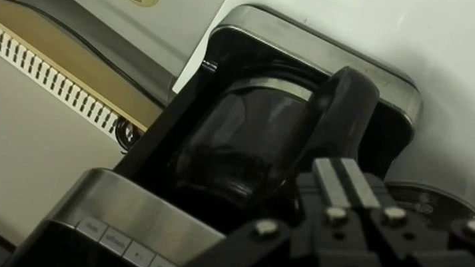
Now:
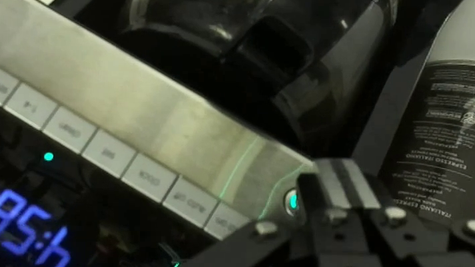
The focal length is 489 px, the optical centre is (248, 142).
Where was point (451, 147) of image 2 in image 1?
hidden
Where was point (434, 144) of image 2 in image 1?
hidden
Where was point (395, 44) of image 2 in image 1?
hidden
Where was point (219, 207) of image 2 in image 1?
out of view
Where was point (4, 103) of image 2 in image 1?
[117, 254]
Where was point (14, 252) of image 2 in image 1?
out of view
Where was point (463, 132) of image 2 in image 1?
hidden
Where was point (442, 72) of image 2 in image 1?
[395, 190]
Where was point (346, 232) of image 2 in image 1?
on the gripper
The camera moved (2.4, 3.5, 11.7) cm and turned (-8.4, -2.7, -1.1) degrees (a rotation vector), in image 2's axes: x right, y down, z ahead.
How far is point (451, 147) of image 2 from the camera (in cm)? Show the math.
Same point in image 1: hidden, so can't triangulate
Depth ≈ 34.0 cm
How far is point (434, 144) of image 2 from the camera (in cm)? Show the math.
Same point in image 1: hidden, so can't triangulate
Depth ≈ 34.5 cm
